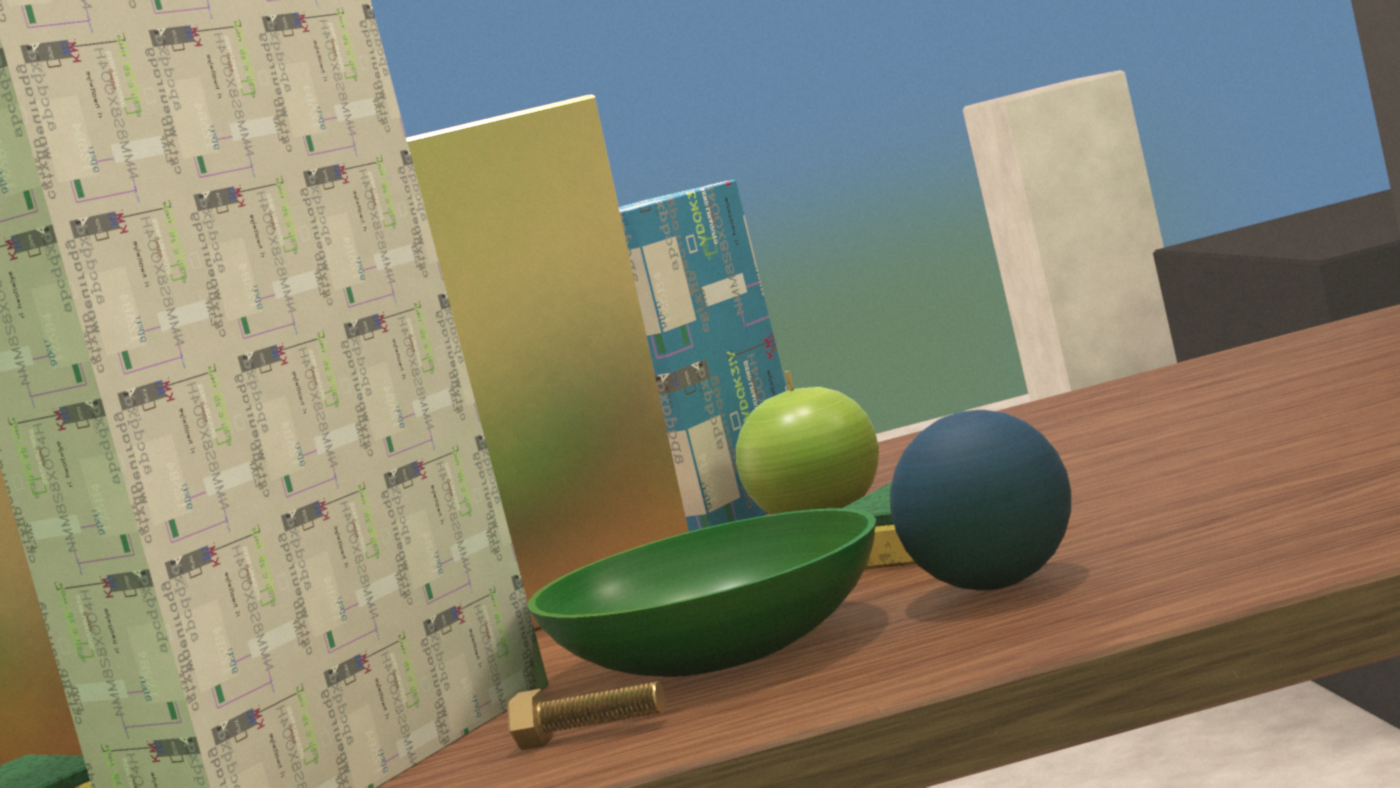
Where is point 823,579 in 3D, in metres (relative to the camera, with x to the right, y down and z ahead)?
(0.046, 0.069, 0.827)

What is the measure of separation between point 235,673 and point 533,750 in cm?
11.5

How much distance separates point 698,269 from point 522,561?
21.3 centimetres

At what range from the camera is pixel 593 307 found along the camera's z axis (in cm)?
100.6

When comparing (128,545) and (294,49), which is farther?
(294,49)

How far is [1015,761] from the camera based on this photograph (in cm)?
74.8

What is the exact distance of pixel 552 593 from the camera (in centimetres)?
90.2

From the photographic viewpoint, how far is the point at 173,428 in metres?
0.744

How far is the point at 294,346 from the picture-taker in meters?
0.799

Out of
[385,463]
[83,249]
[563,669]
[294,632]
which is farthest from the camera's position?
[563,669]

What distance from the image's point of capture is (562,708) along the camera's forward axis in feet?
2.625

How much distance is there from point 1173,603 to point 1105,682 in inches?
2.10

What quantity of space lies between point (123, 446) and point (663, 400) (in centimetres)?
42.8

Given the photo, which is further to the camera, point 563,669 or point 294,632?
point 563,669

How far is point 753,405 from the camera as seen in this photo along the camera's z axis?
116.6cm

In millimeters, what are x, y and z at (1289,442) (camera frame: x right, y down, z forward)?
(270, 22, 1013)

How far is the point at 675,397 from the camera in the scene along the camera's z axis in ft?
3.651
